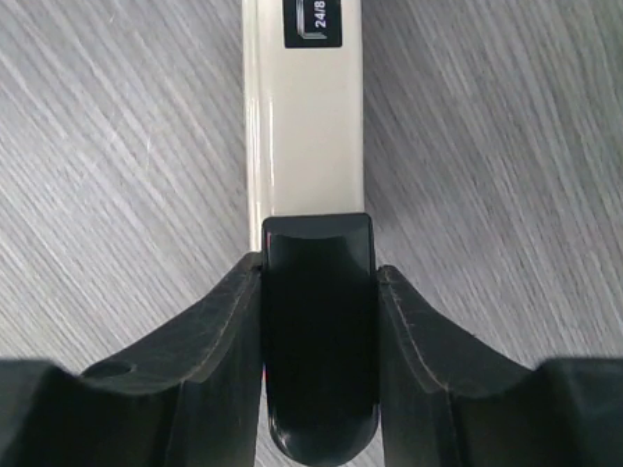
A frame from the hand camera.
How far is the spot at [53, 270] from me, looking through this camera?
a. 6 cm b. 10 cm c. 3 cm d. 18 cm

d. 18 cm

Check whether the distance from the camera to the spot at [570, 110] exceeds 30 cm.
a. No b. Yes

a. No

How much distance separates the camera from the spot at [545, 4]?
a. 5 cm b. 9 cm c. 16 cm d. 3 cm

c. 16 cm

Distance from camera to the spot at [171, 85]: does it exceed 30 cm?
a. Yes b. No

b. No

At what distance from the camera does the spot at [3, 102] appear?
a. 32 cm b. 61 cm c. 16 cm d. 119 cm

c. 16 cm

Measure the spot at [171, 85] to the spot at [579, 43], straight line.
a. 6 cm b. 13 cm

b. 13 cm

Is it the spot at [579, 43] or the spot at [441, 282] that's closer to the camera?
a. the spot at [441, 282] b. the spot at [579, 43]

b. the spot at [579, 43]

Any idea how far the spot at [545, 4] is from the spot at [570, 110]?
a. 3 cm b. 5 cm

a. 3 cm

